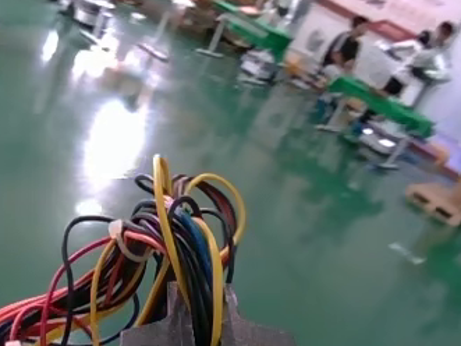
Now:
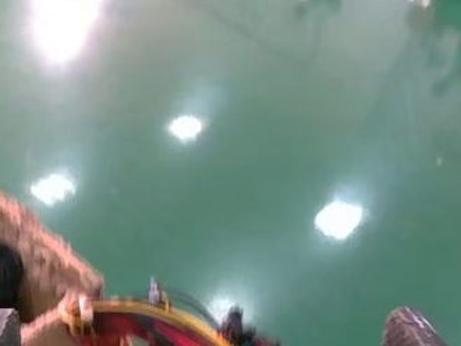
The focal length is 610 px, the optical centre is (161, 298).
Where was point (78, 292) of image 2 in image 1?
out of view
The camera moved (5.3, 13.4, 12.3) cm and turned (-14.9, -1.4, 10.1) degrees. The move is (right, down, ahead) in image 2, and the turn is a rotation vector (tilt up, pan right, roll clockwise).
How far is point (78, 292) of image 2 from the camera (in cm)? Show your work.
Same point in image 1: out of view, so can't triangulate
Depth ≈ 38.6 cm
